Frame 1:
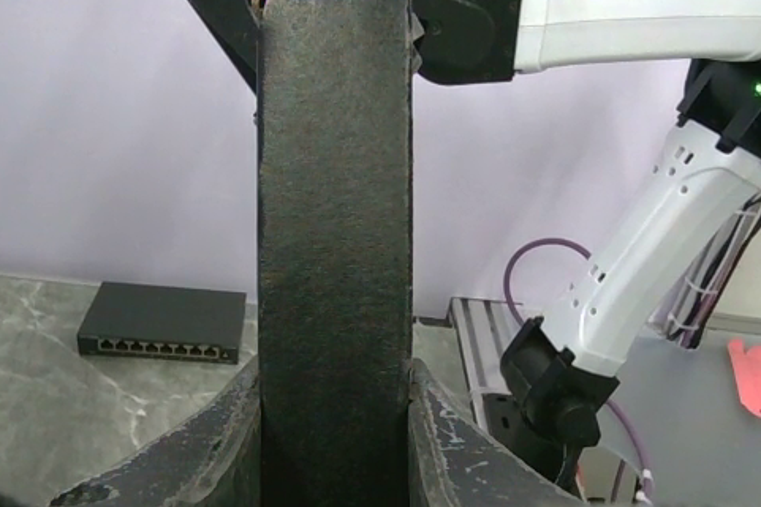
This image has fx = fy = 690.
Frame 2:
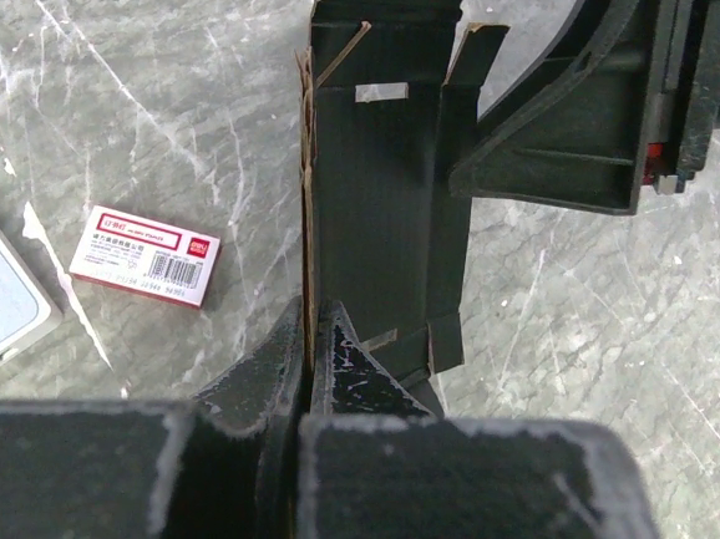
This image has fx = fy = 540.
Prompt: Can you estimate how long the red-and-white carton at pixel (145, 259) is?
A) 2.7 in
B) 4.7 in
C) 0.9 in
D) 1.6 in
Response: A

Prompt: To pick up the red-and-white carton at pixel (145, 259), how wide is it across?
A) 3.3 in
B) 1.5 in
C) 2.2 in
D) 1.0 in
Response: B

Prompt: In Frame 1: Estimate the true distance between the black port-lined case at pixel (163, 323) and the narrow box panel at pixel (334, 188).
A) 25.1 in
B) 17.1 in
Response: A

